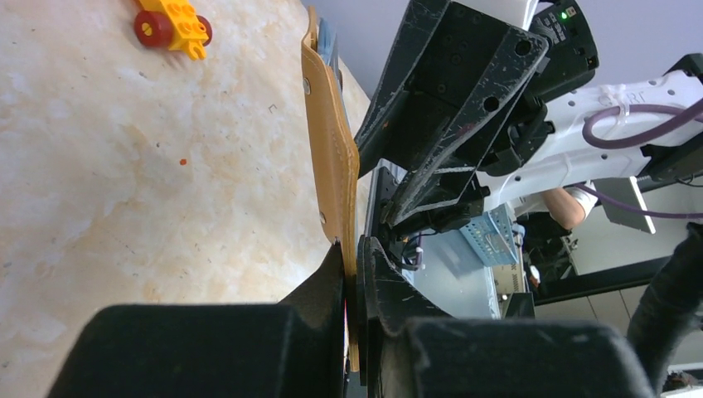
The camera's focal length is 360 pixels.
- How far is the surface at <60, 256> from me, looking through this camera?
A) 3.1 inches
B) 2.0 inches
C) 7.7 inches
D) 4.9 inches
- C)
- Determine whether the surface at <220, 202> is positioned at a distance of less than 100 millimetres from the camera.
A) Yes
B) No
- B)
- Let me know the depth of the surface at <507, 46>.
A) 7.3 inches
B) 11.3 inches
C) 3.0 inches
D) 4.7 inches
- A)
